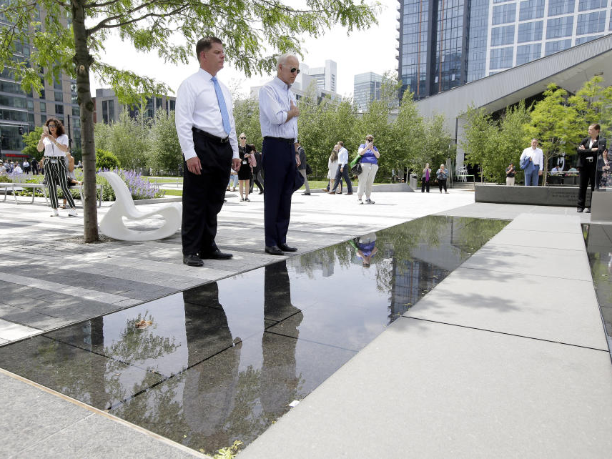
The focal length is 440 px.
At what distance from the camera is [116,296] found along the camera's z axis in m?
3.52

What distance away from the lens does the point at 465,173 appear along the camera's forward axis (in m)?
43.5

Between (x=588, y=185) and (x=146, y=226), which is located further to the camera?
(x=588, y=185)

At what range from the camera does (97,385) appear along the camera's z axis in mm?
2073

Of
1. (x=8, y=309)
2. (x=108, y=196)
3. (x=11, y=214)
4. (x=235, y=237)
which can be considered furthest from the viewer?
(x=108, y=196)

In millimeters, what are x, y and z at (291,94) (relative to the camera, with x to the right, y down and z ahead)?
(-166, -1534, 5038)

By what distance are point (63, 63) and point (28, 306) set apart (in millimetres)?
5825

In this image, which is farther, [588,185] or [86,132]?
[588,185]

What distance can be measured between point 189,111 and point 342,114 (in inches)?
1323

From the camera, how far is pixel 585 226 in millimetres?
8214

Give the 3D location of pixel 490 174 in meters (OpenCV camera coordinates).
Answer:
(13.39, -3.98, 32.34)

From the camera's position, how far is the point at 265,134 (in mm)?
5081

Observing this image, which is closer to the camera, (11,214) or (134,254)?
(134,254)

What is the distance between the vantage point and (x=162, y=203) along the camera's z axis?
13.8 metres

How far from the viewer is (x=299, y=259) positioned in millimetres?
5031

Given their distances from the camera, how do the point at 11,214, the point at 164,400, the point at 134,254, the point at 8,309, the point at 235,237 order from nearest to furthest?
the point at 164,400 < the point at 8,309 < the point at 134,254 < the point at 235,237 < the point at 11,214

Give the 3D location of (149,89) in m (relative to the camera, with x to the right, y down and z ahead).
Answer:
(-2.60, -2.34, 7.35)

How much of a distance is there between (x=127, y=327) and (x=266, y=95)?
305 centimetres

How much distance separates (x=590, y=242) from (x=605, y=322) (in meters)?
4.02

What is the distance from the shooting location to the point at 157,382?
2.11m

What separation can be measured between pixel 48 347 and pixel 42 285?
5.04 feet

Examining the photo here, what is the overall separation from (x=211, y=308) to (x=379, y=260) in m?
2.29

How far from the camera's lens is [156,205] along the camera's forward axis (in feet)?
43.4
